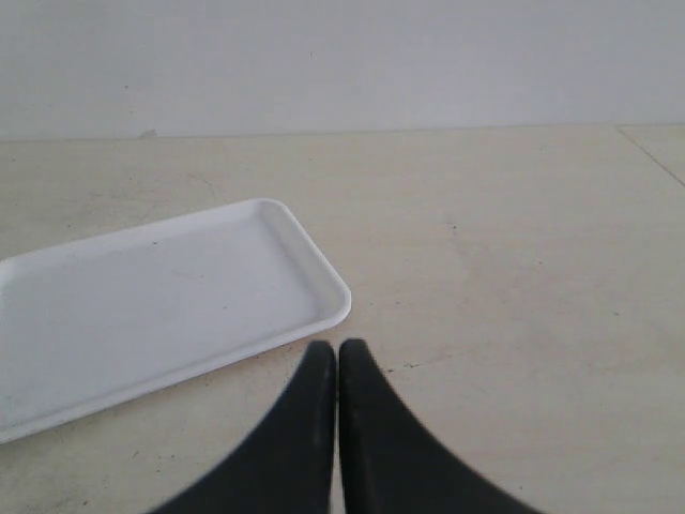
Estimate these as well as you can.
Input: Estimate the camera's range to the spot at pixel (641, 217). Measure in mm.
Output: 494 millimetres
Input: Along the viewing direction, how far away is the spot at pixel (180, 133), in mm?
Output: 664 millimetres
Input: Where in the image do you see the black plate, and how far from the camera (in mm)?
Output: Not visible
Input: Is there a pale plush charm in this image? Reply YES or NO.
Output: NO
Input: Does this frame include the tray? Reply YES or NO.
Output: YES
